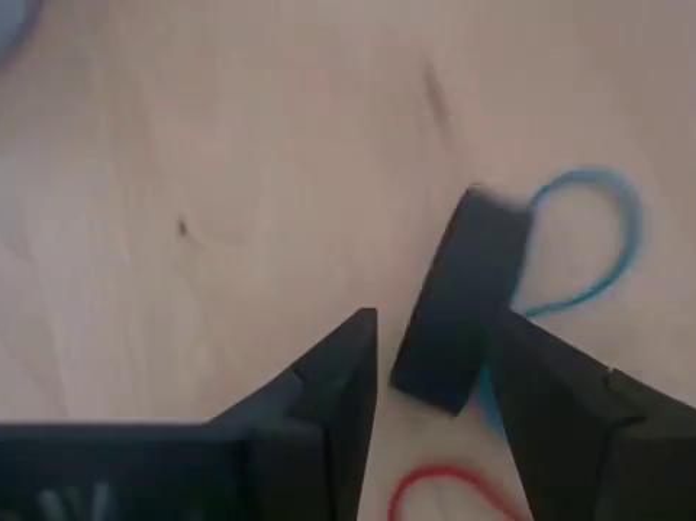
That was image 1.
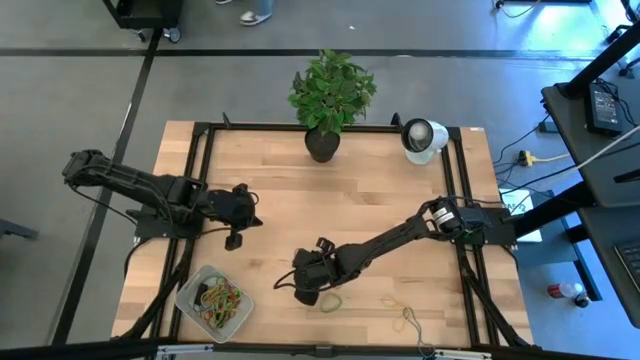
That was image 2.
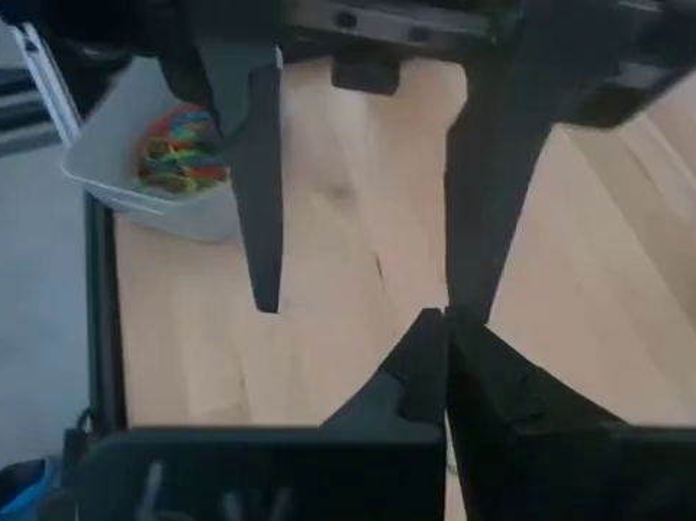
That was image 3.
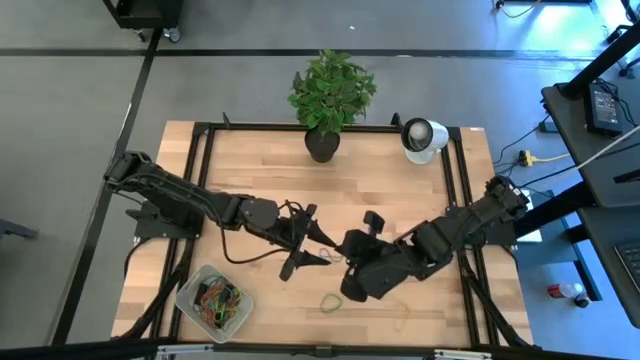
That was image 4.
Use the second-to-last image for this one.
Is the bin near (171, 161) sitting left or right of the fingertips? Left
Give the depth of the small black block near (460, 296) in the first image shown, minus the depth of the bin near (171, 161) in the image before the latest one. -0.32 m
